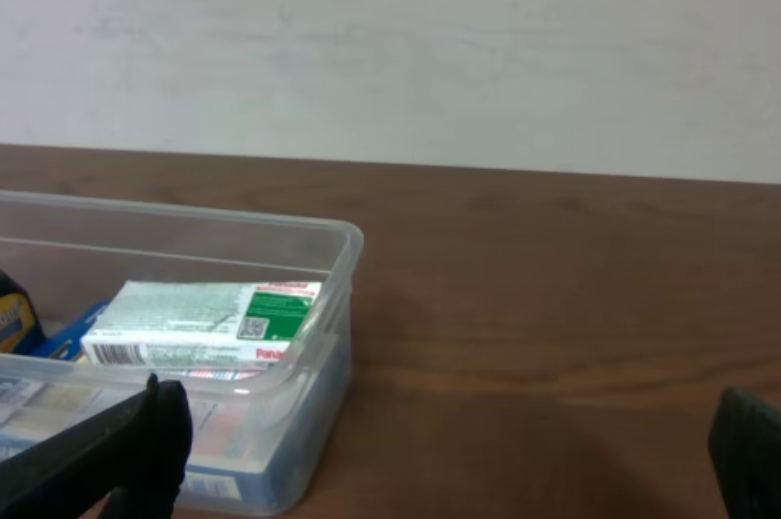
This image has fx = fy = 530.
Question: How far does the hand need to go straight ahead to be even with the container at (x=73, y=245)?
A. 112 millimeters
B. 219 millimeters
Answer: B

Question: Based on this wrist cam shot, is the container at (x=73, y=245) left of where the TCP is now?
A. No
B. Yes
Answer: B

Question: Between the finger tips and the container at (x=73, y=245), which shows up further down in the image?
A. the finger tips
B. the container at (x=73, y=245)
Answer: A

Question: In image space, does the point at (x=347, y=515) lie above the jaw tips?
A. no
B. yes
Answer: A

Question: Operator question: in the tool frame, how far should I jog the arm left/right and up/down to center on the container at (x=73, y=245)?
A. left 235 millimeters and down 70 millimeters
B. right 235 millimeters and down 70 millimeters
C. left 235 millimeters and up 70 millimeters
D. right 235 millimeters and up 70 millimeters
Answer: A

